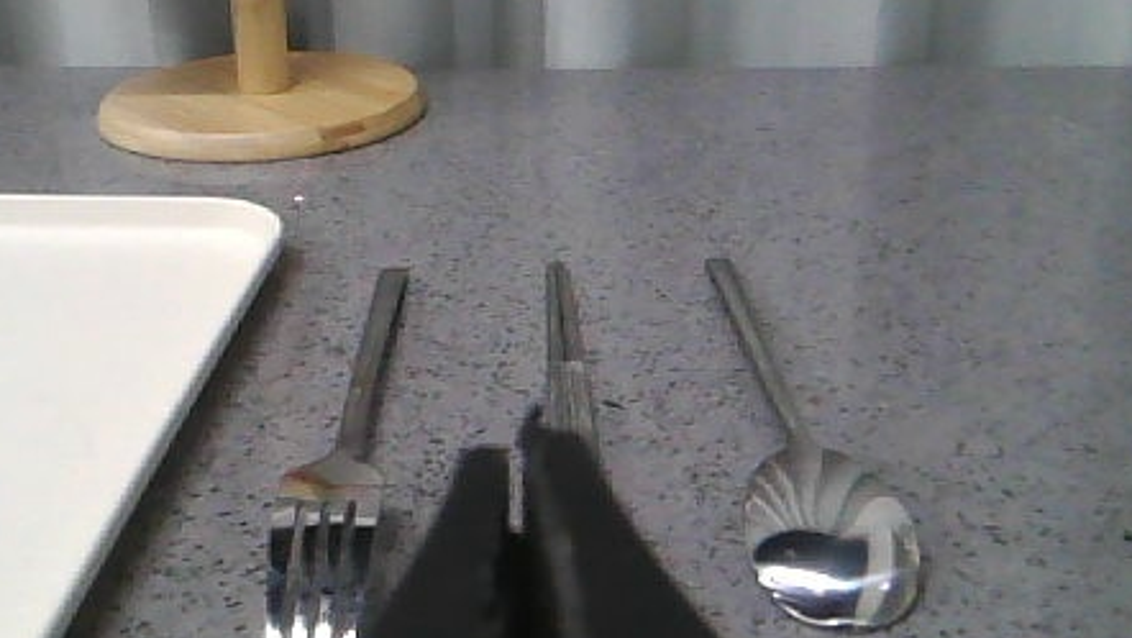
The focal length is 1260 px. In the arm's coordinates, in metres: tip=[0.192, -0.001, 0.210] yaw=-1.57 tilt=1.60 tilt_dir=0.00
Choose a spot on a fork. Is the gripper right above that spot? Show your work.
Fork: at (341, 498)
Spot straight below the gripper: below the picture
Gap right in the picture: about -0.041 m
Gap up in the picture: about 0.137 m
Picture right, in the arm's axes = (cos(yaw), sin(yaw)) = (cos(-1.57), sin(-1.57)) = (0.001, -1.000)
Picture up, in the arm's axes = (-sin(yaw), cos(yaw)) = (1.000, 0.001)
Move = gap right * picture right + gap up * picture up = -0.041 * (0.001, -1.000) + 0.137 * (1.000, 0.001) = (0.137, 0.041) m
Goal = tip + move = (0.192, -0.001) + (0.137, 0.041) = (0.329, 0.040) m
Distance to move = sqrt(0.137^2 + 0.041^2) = 0.143 m
Lined up (within 0.02 m)? 0.143 >= 0.02, so no
